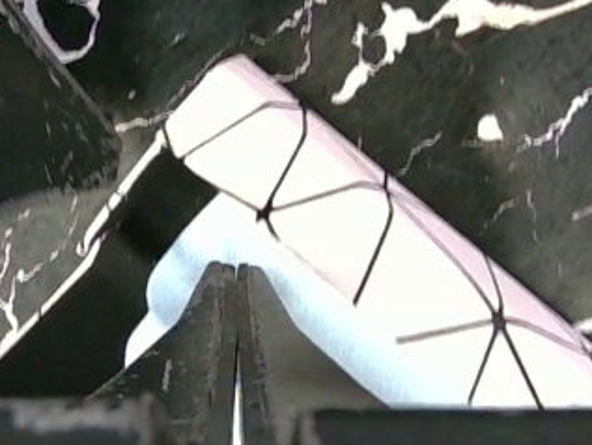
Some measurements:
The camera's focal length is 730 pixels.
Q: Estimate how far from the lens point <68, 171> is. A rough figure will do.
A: 0.15 m
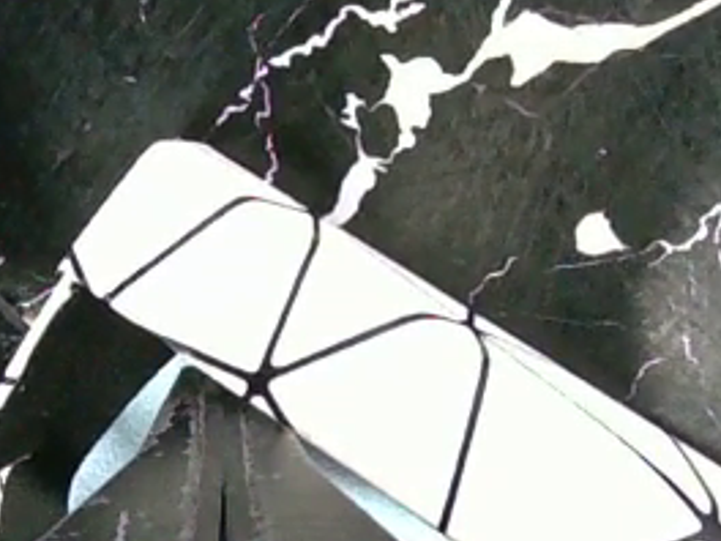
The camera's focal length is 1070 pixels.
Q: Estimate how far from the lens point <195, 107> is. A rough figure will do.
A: 0.15 m
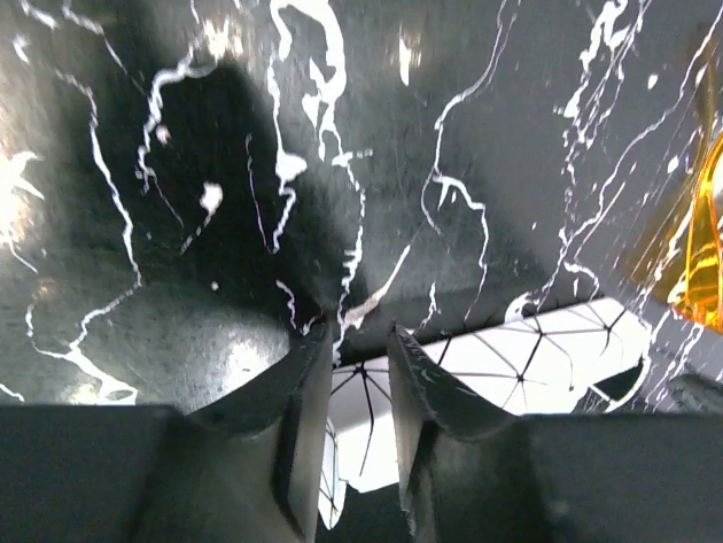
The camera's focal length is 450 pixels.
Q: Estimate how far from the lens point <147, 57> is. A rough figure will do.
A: 0.09 m
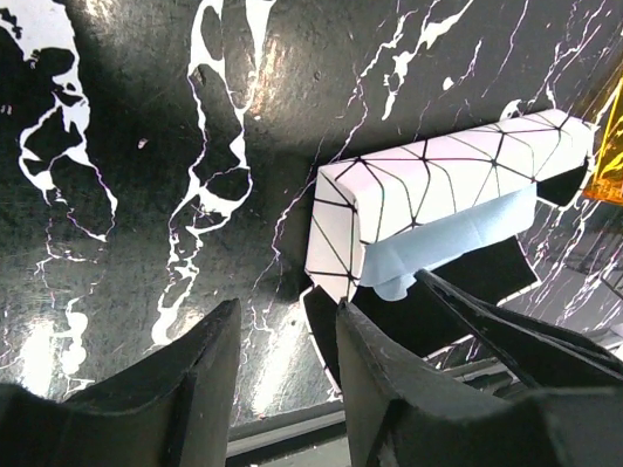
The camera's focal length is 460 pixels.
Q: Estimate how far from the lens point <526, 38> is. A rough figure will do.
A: 0.21 m
